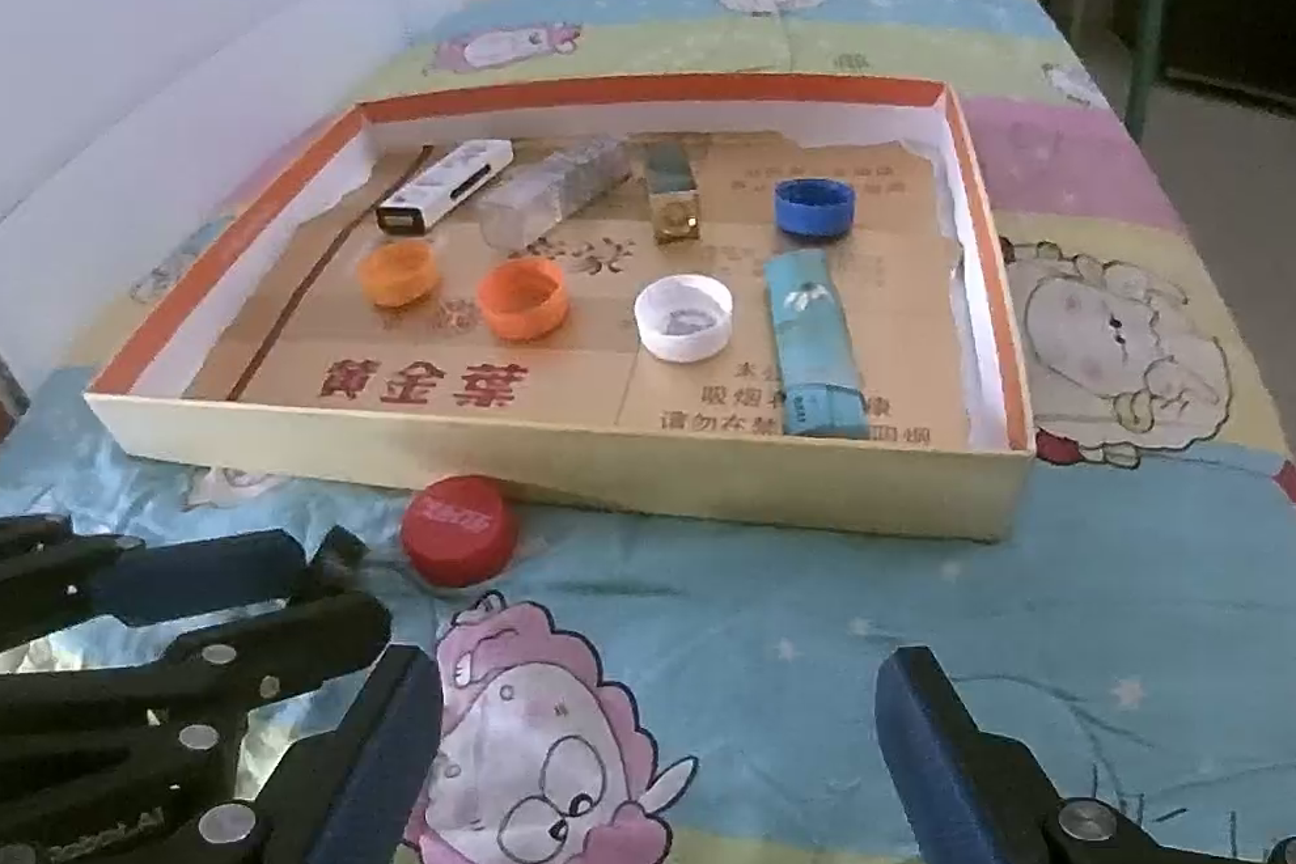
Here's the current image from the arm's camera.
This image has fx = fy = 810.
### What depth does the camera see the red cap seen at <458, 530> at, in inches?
8.0

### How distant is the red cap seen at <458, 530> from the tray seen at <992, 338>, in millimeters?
160

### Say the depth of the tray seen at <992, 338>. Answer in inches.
8.8

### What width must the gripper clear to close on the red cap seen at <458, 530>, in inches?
1.2

